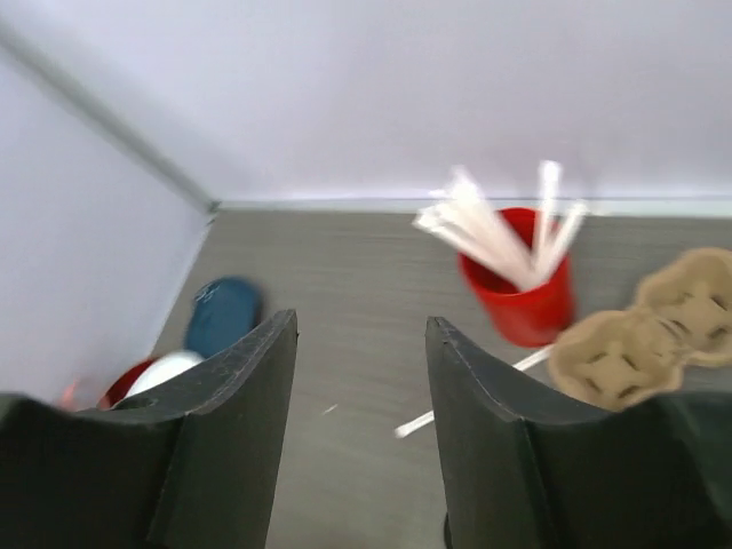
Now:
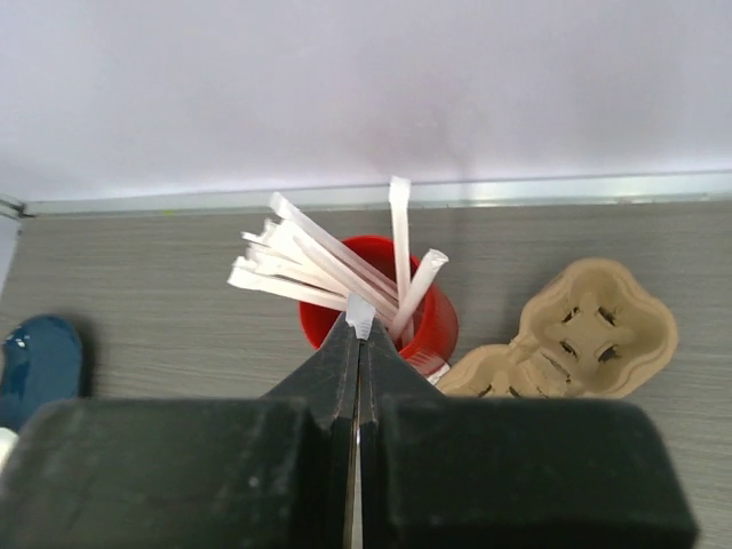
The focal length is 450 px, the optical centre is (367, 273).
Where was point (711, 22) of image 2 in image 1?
out of view
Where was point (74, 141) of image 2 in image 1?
[285, 146]
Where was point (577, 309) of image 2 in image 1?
[689, 294]
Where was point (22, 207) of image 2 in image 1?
[215, 204]
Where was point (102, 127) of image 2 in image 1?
[311, 135]
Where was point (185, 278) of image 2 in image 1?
[342, 260]
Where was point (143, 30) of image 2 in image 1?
[376, 59]
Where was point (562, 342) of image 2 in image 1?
[674, 321]
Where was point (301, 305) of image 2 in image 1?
[458, 256]
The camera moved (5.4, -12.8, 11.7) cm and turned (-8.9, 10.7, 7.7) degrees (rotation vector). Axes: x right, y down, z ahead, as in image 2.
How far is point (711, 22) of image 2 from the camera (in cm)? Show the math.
Same point in image 1: out of view, so can't triangulate
Depth ≈ 28.4 cm
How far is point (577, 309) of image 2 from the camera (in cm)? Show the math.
Same point in image 1: (689, 294)
Lens distortion: small
Corrected for the turn = (689, 294) rotated by (8.9, -10.7, -7.7) degrees = (574, 191)
Disparity in y = 191 − 309 = -118 px
Pixels from centre = 191 − 273 = -82 px
Depth = (focal length × move down − pixels from centre × move ahead) ÷ disparity = (450 × (-12.8) − (-82) × 11.7) ÷ (-118) = (-5760 − (-959.4)) ÷ (-118) = -4800.6 ÷ (-118) = 40.7 cm
